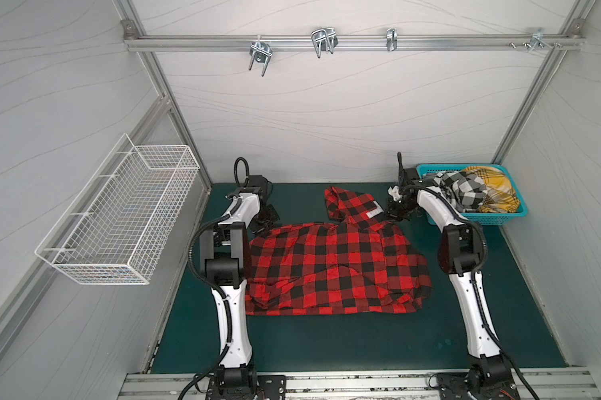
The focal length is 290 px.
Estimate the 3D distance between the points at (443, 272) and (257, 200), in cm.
51.9
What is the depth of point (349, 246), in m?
1.043
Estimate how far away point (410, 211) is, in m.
0.985
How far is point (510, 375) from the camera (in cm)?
66.4
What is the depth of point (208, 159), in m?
1.173
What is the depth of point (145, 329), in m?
0.856
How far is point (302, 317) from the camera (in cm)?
87.0
